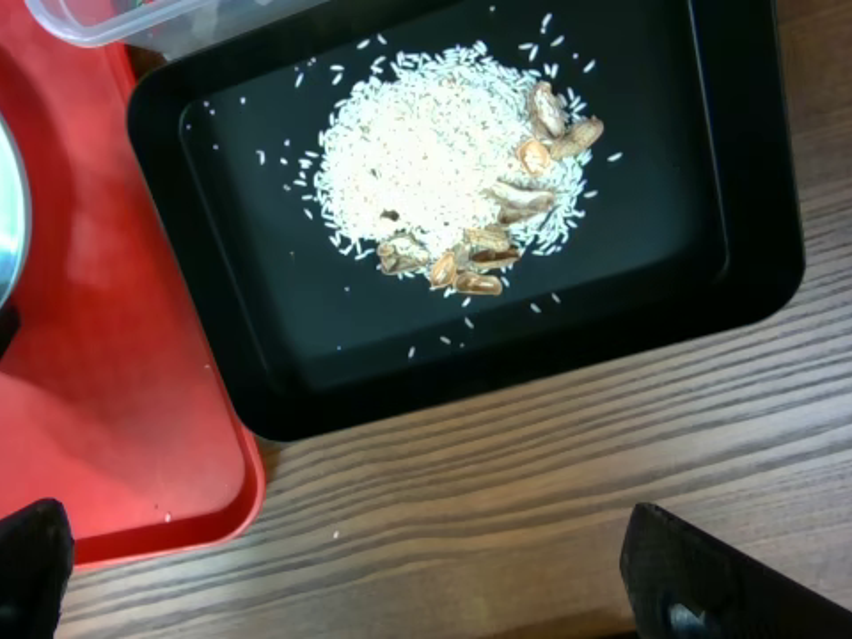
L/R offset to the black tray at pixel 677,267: 16 cm right
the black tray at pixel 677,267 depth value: 29 cm
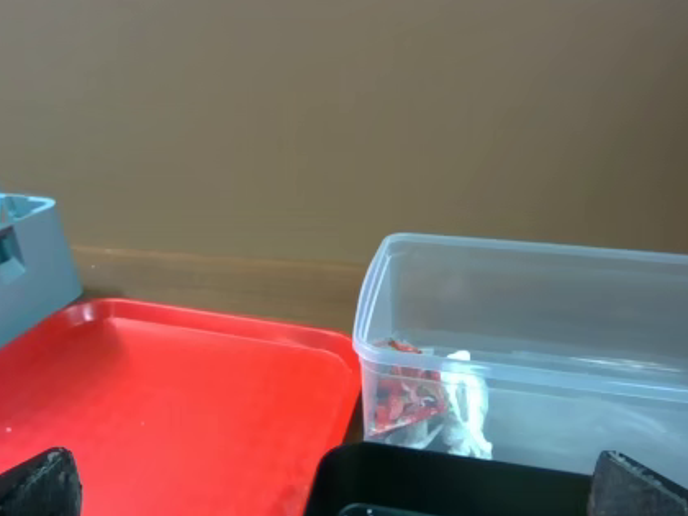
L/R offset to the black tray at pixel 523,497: 11 cm right
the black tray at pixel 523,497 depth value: 30 cm
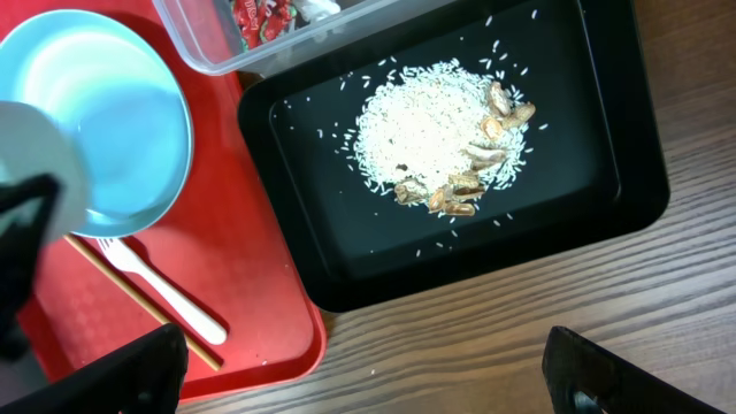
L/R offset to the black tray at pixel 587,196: 17 cm right
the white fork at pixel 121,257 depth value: 34 cm
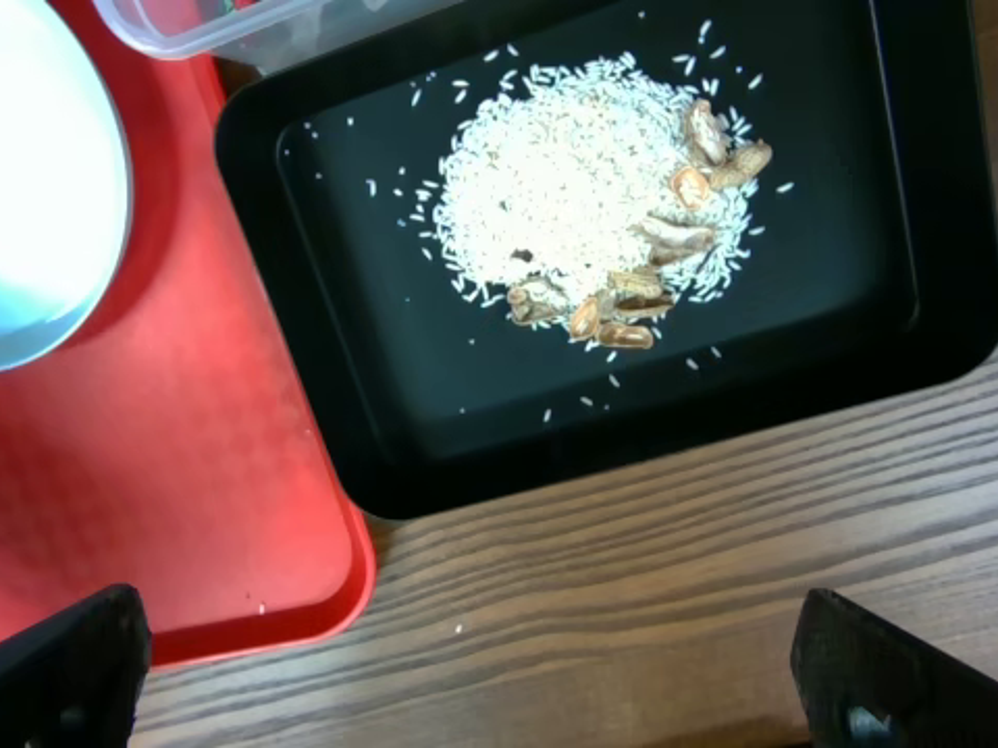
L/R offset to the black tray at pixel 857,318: 17 cm right
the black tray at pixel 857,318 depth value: 29 cm
